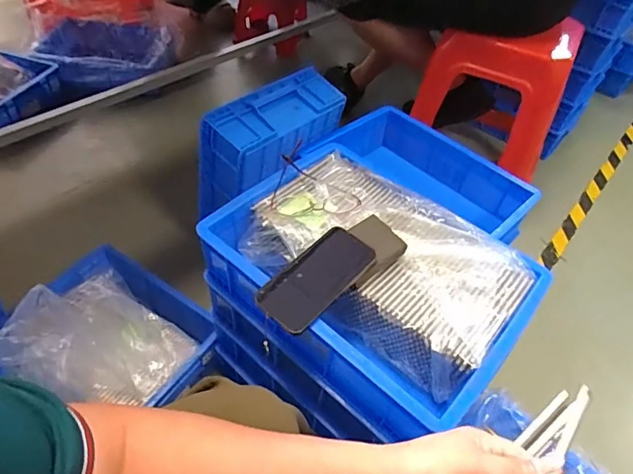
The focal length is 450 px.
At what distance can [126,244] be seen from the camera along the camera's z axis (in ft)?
3.67

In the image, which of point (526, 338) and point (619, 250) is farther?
point (619, 250)

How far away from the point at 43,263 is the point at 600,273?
1399 mm

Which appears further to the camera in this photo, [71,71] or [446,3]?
[71,71]

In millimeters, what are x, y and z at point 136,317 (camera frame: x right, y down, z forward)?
(-327, 147, 822)

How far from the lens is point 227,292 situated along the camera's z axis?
675 millimetres

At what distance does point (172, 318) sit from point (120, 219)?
412 millimetres

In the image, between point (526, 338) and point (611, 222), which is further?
point (611, 222)

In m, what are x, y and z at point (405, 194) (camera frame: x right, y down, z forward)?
(0.133, -0.063, 0.676)

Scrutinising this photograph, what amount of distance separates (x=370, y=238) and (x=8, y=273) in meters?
0.89

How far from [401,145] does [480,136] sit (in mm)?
330

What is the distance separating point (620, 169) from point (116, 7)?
182.0 centimetres

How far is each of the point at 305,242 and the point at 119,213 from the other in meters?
0.70

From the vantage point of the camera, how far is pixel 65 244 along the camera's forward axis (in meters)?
1.09

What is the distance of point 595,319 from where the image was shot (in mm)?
1097

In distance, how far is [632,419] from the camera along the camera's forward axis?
92.4 cm

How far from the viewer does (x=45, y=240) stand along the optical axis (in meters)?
1.08

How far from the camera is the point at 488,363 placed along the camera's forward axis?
0.53 metres

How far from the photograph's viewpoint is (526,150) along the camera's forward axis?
1.07 meters

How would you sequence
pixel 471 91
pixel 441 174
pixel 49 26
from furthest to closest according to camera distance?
pixel 49 26
pixel 471 91
pixel 441 174

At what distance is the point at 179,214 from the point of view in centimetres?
114.1

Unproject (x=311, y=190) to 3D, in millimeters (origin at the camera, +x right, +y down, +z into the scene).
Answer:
(-8, -73, 699)

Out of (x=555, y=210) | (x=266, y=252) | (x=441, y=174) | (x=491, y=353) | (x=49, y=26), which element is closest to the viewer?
(x=491, y=353)
